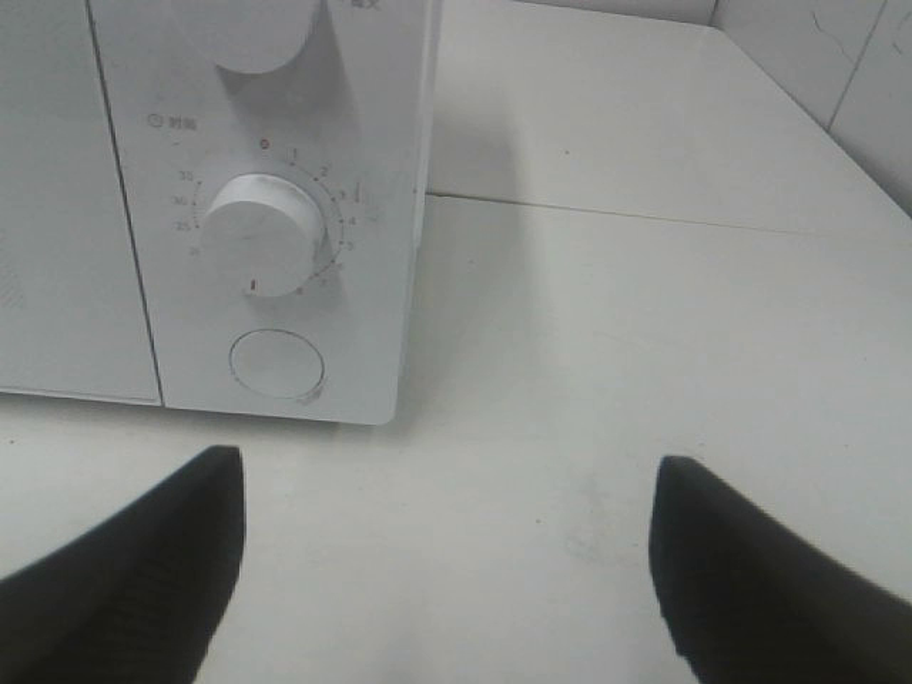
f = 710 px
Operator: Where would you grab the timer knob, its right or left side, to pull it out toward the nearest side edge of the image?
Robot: Left.
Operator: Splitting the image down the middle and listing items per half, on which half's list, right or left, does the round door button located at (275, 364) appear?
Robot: Left.
